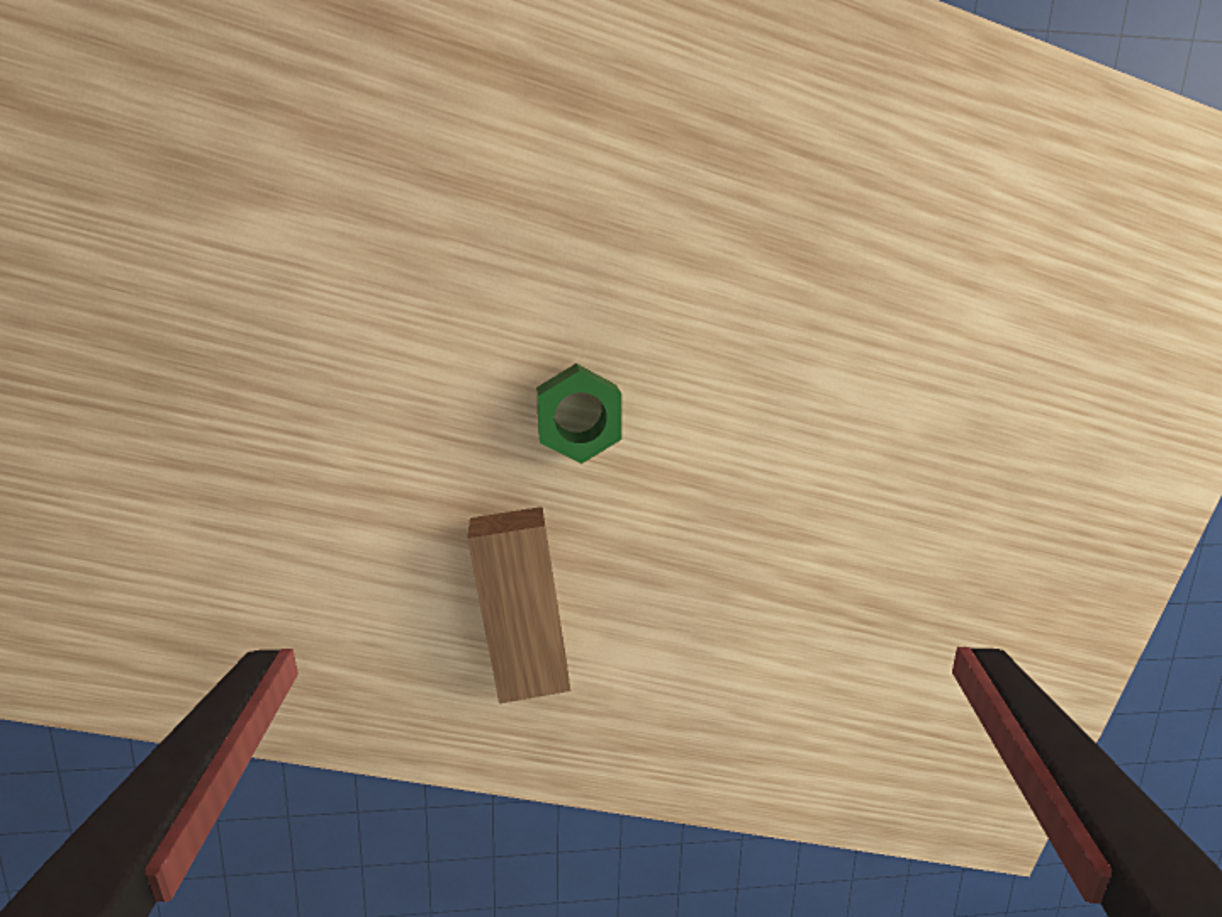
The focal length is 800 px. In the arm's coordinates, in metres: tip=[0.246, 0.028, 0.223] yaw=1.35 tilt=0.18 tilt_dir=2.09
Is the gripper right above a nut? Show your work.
Nut: at (589, 437)
Where the gripper would land: (555, 400)
Error right in the image ~ 0.011 m
Error up in the image ~ -0.013 m
Image right, in the arm's axes = (cos(yaw), sin(yaw)) = (cos(1.35), sin(1.35)) = (0.219, 0.976)
Image up, in the arm's axes = (-sin(yaw), cos(yaw)) = (-0.976, 0.219)
Move = error right * image right + error up * image up = 0.011 * (0.219, 0.976) + (-0.013) * (-0.976, 0.219) = (0.015, 0.008) m
Target = tip + move = (0.246, 0.028) + (0.015, 0.008) = (0.261, 0.036) m
Distance to move = sqrt(0.015**2 + 0.008**2) = 0.017 m
Lined up (within 0.02 m)? 0.017 < 0.02, so yes
